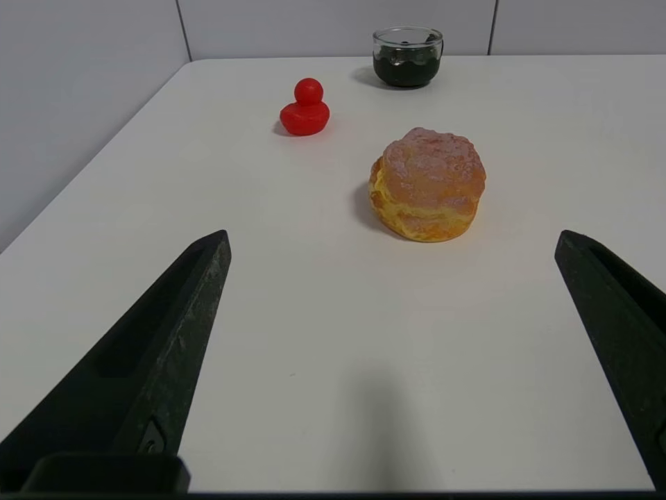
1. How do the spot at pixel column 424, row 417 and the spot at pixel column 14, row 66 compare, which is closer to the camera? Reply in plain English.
Between the spot at pixel column 424, row 417 and the spot at pixel column 14, row 66, the one closer to the camera is the spot at pixel column 424, row 417.
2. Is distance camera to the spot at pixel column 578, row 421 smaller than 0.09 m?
no
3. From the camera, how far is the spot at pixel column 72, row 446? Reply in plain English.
The depth of the spot at pixel column 72, row 446 is 0.07 m.
